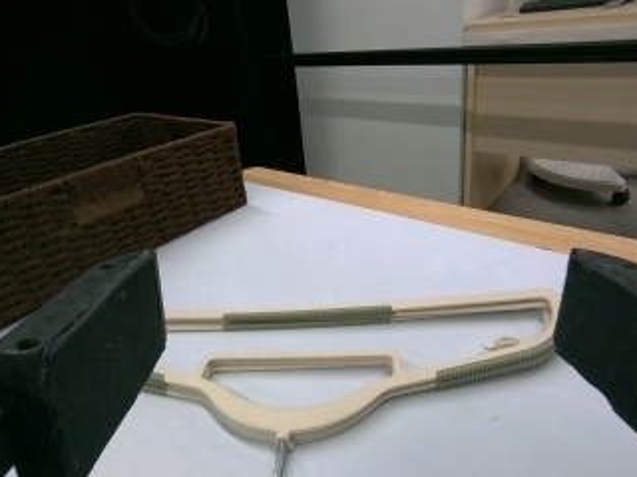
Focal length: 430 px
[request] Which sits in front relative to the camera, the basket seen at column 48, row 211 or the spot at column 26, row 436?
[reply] spot at column 26, row 436
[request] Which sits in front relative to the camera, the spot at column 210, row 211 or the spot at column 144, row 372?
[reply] spot at column 144, row 372
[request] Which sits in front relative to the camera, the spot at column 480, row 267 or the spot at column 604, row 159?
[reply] spot at column 480, row 267
